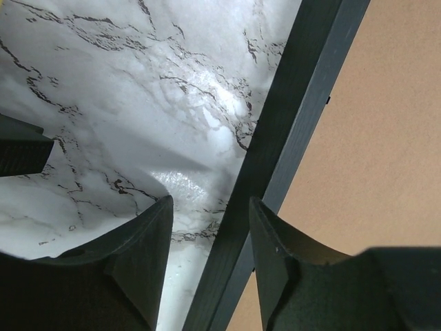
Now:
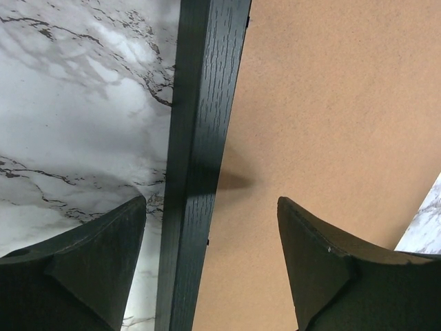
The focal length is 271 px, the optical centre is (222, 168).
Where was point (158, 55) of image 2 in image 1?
[249, 111]
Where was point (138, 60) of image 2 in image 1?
[236, 113]
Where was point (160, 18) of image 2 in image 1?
[259, 85]
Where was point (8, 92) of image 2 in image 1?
[144, 128]
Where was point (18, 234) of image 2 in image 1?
hidden
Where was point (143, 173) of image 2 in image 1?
[212, 202]
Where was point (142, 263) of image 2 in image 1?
[187, 283]
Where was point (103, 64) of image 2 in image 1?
[212, 114]
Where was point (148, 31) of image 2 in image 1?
[248, 93]
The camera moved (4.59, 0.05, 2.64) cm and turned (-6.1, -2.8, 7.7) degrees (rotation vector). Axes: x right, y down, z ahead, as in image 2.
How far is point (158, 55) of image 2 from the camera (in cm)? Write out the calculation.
Same point in image 1: (249, 111)
Lens distortion: small
With the camera's turn undone = (249, 111) rotated by (6.1, 2.8, -7.7) degrees = (253, 76)
Parallax in x = 253 - 158 = 95 px
Pixels from centre = 253 - 222 = 31 px
Depth = (focal length * move right - pixels from centre * move ahead) / parallax = (271 * 4.59 - 31 * 2.64) / 95 = (1243.89 - 81.84) / 95 = 1162.05 / 95 = 12.2 cm
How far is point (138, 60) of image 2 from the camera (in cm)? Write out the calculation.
Same point in image 1: (236, 113)
Lens distortion: small
With the camera's turn undone = (236, 113) rotated by (6.1, 2.8, -7.7) degrees = (240, 80)
Parallax in x = 240 - 138 = 102 px
Pixels from centre = 240 - 222 = 18 px
Depth = (focal length * move right - pixels from centre * move ahead) / parallax = (271 * 4.59 - 18 * 2.64) / 102 = (1243.89 - 47.52) / 102 = 1196.37 / 102 = 11.7 cm
